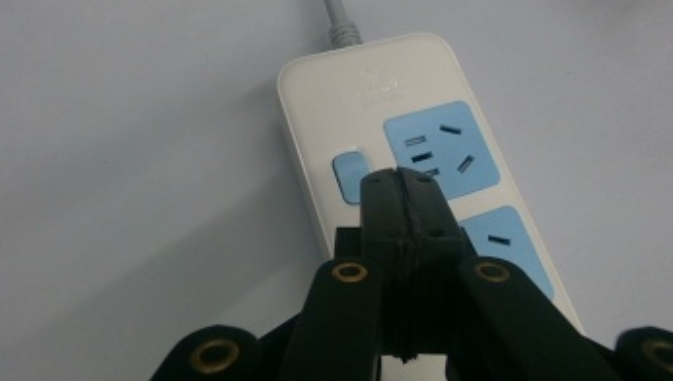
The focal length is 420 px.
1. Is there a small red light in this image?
Nope
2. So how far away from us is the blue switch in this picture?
14.2 centimeters
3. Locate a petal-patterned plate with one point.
Not in view
